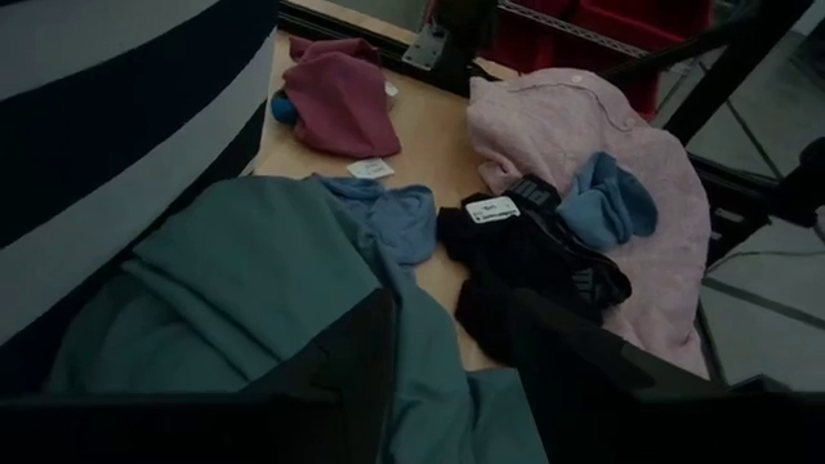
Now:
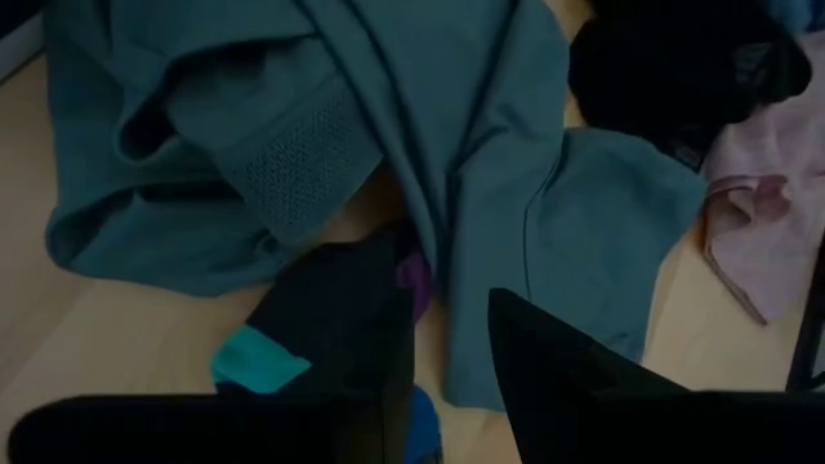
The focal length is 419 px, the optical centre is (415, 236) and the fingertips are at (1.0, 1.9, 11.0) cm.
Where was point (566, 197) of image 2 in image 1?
[492, 431]
